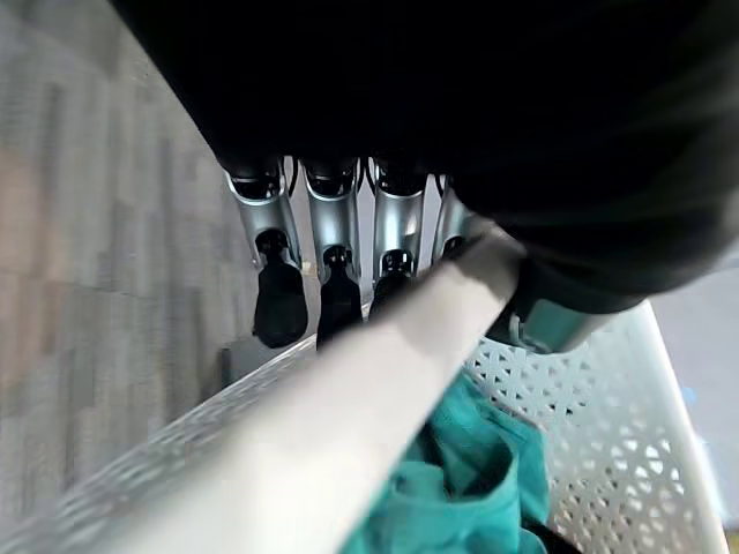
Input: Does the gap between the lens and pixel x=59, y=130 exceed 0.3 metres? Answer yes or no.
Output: yes
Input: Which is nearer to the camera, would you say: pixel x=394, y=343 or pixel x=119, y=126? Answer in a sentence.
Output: In the comparison between pixel x=394, y=343 and pixel x=119, y=126, the closer to the camera is pixel x=394, y=343.
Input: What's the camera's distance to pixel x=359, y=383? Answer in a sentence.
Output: The depth of pixel x=359, y=383 is 0.067 metres.
